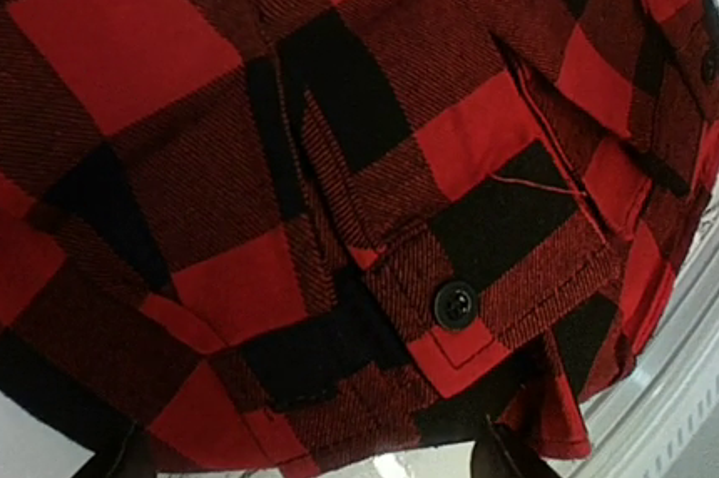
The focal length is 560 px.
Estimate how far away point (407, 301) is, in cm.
12.5
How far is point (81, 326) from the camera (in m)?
0.116
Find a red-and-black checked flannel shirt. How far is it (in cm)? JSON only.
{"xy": [266, 102], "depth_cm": 12.1}
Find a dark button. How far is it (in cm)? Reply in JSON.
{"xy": [455, 300], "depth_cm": 12.6}
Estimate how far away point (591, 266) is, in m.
0.131
